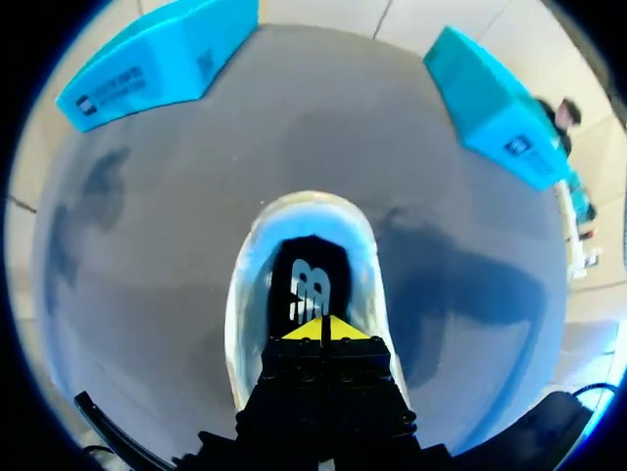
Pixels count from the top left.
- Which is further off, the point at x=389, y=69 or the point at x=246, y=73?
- The point at x=389, y=69
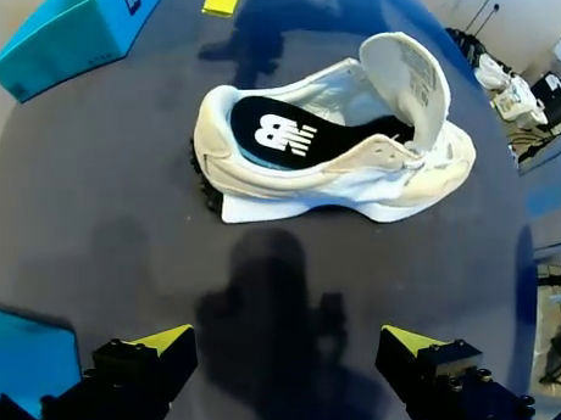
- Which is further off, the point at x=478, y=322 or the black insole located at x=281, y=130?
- The point at x=478, y=322
